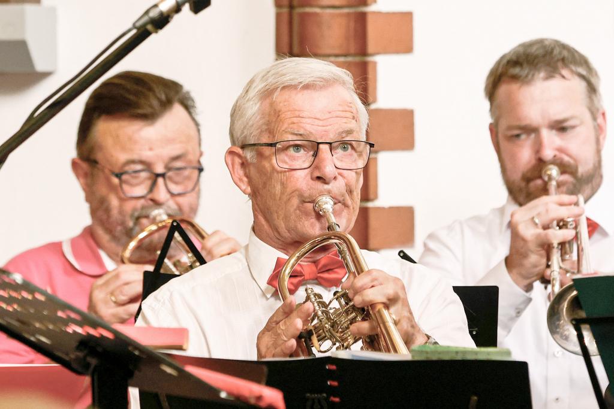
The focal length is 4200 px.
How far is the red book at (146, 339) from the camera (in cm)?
556.0
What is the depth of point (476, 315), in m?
6.509
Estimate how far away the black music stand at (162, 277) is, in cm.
654.5
